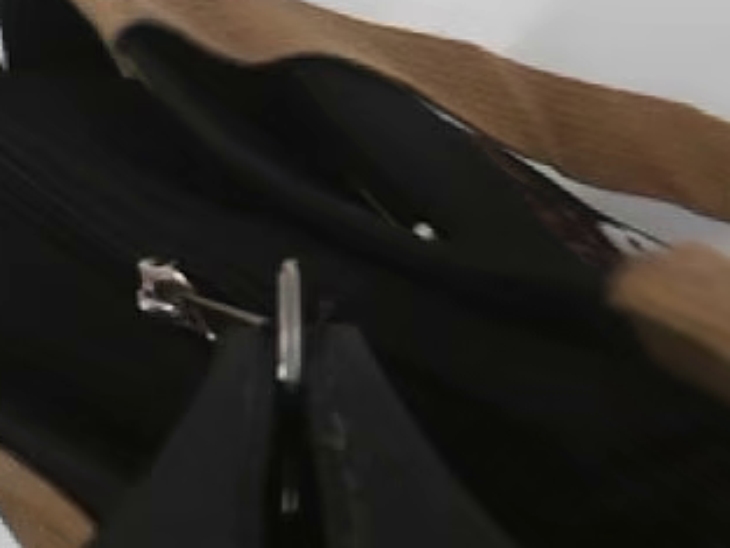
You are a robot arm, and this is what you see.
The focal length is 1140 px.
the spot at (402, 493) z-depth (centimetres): 8.7
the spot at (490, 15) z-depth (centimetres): 37.5
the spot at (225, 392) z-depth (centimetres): 10.2
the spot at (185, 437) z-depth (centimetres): 9.5
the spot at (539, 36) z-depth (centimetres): 36.3
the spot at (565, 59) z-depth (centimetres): 35.5
